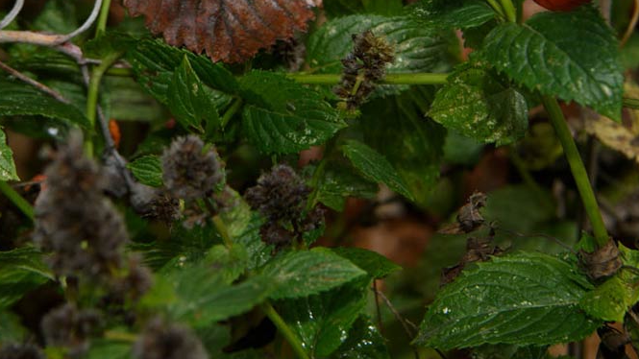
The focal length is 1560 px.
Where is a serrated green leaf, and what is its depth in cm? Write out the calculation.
Location: (508, 305)
Endpoints: (421, 323), (589, 292)
Size in pixels = sqrt((589 - 421)**2 + (323 - 292)**2) = 171 px
Actual size ~ 4.5 cm
Distance from the camera = focal length * actual size / size in pixels = 1560 * 4.5 / 171 = 41.1 cm
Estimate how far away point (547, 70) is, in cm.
38.7
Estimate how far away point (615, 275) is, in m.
0.405
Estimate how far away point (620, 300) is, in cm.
39.6
